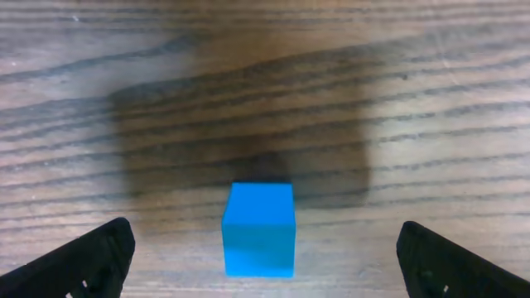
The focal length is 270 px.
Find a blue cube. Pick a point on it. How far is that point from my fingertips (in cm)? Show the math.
Where the fingertips would meet: pixel (264, 235), depth: about 9.9 cm
Blue cube: pixel (258, 226), depth: about 9.2 cm
Ahead = object depth - fingertip depth = 9.2 - 9.9 = -0.7 cm
Right of the fingertips: about -0.2 cm
Down from the fingertips: about -0.5 cm
Straight-line distance = sqrt(ahead^2 + right^2 + down^2) = sqrt((-0.7)^2 + (-0.2)^2 + (-0.5)^2) = 0.9 cm
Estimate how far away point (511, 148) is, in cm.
10.5
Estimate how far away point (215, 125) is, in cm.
10.4
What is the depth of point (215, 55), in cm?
9.4
